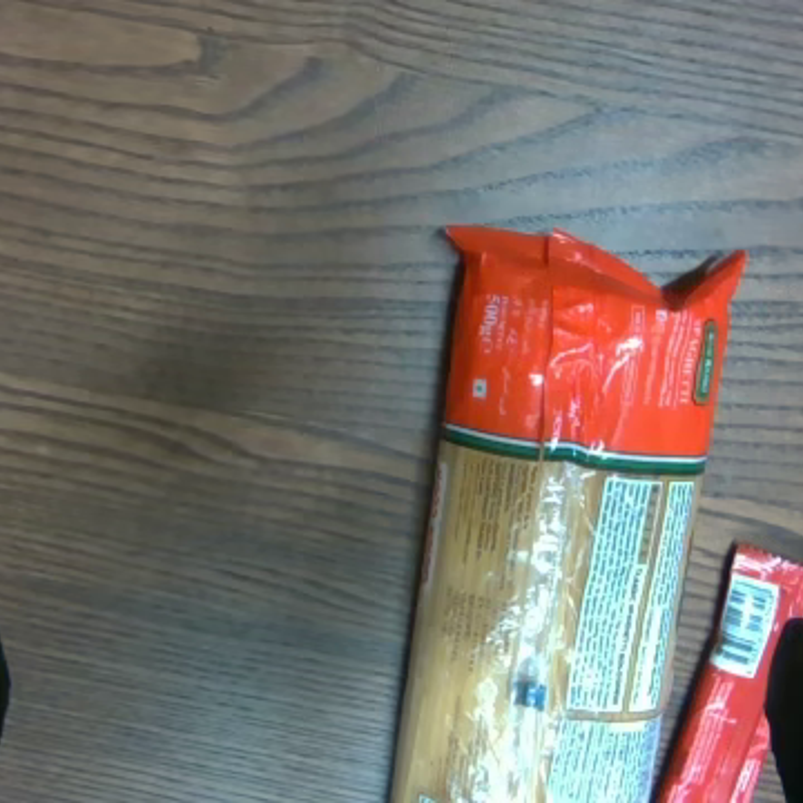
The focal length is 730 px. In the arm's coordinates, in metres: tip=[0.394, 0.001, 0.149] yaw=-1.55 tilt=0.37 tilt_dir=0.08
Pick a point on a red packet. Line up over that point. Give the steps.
Red packet: pixel (779, 592)
Spot straight below the gripper: (385, 462)
Error right in the picture ~ 0.136 m
Error up in the picture ~ -0.043 m
Picture right, in the arm's axes = (cos(yaw), sin(yaw)) = (cos(-1.55), sin(-1.55)) = (0.021, -1.000)
Picture up, in the arm's axes = (-sin(yaw), cos(yaw)) = (1.000, 0.021)
Move = error right * picture right + error up * picture up = 0.136 * (0.021, -1.000) + (-0.043) * (1.000, 0.021) = (-0.040, -0.137) m
Target = tip + move = (0.394, 0.001) + (-0.040, -0.137) = (0.354, -0.136) m
Distance to move = sqrt((-0.040)**2 + (-0.137)**2) = 0.143 m
Lined up to begin with (within 0.02 m)? 0.143 >= 0.02, so no
